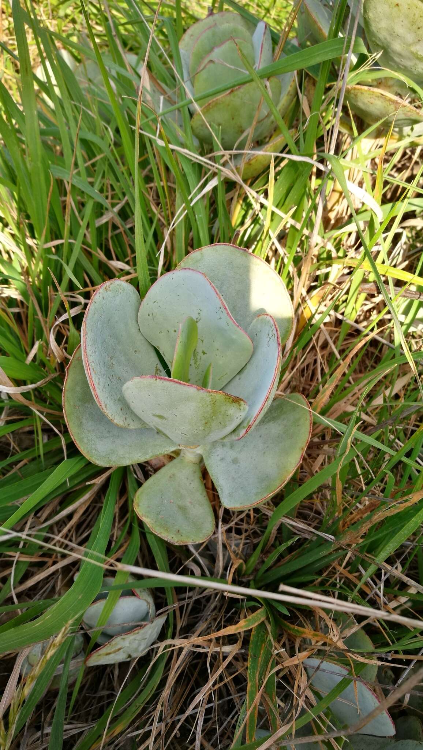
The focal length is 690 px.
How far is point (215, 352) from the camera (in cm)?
48.0
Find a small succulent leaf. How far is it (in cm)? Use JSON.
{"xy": [115, 349], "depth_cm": 48.1}
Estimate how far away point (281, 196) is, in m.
0.561
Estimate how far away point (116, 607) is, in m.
0.476
